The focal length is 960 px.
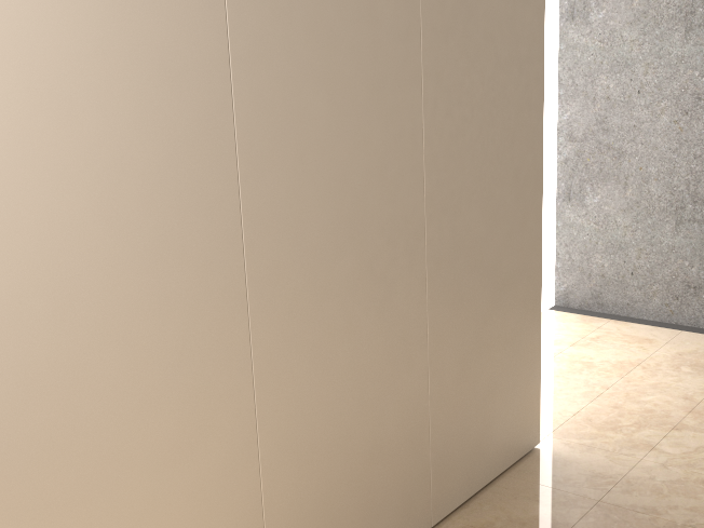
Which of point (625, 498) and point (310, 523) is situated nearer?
point (310, 523)

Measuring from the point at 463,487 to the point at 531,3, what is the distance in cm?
171

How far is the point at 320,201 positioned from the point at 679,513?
1745mm

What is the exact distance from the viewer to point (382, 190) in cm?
277

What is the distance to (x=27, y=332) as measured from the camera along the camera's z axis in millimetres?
1879

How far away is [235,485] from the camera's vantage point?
2.42 meters

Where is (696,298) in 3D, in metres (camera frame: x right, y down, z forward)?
(1.86, 0.19, 5.16)

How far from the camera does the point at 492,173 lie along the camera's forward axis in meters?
3.27

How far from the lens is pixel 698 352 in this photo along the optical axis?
481 centimetres

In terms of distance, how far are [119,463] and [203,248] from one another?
52 centimetres

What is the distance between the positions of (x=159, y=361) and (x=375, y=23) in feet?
3.69

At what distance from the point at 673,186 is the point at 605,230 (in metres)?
0.46

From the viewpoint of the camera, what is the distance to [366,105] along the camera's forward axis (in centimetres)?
266

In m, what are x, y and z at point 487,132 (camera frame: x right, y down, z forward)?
(0.45, -0.44, 3.21)

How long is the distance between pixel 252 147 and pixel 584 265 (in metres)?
3.59

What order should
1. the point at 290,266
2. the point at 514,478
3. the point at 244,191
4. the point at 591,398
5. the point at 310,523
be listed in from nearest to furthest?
the point at 244,191 → the point at 290,266 → the point at 310,523 → the point at 514,478 → the point at 591,398

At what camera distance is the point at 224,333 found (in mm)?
2319

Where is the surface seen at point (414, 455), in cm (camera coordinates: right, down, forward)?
(20, 62, 308)

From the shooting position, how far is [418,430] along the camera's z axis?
3085 millimetres

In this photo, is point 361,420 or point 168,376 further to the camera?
point 361,420

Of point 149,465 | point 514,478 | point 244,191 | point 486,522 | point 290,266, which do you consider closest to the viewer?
point 149,465

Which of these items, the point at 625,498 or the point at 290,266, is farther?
the point at 625,498

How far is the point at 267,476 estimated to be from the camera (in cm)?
251
